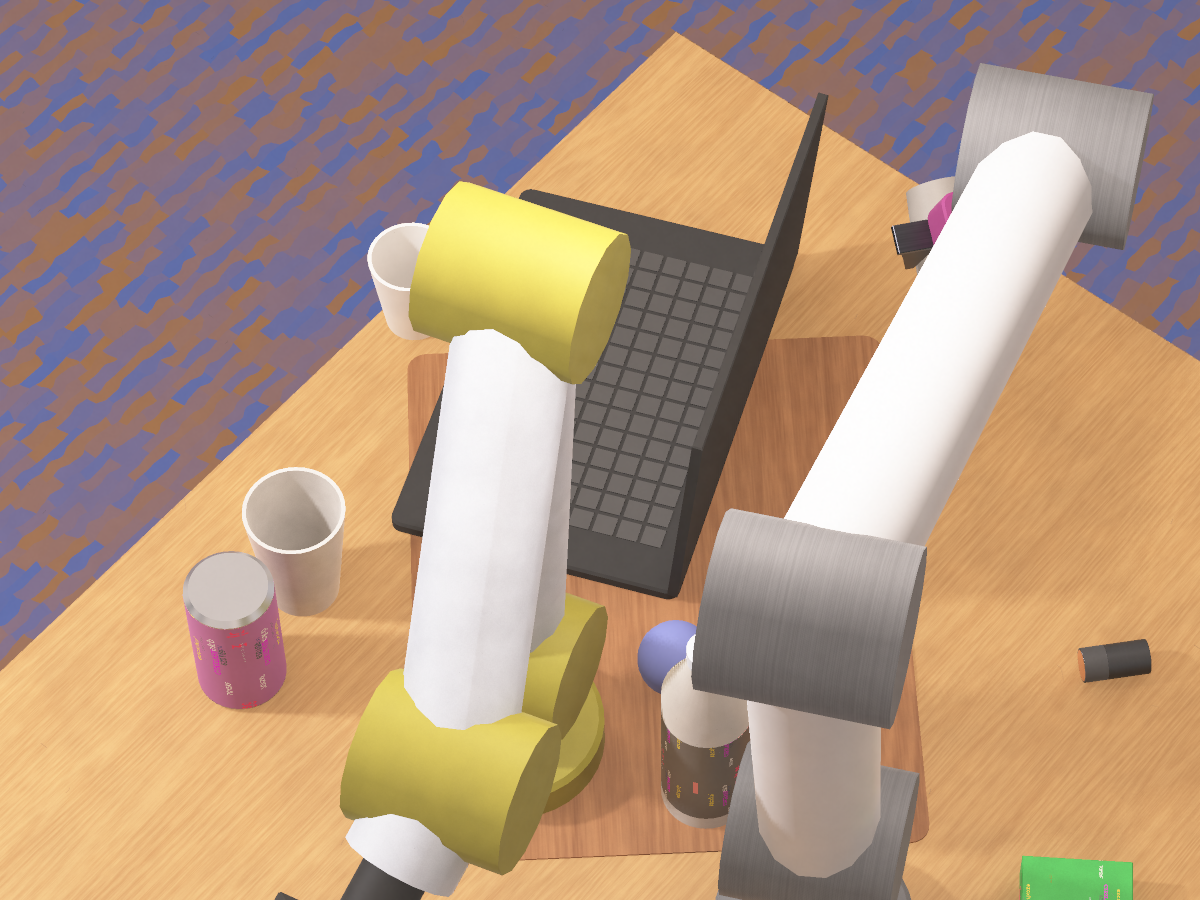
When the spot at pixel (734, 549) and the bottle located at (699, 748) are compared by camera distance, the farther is the bottle located at (699, 748).
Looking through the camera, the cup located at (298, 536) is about 10.0 ft away.
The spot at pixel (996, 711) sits 9.8 ft from the camera.
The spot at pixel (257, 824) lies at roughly 9.7 ft from the camera.
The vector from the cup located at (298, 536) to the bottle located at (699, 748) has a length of 1.3 ft.
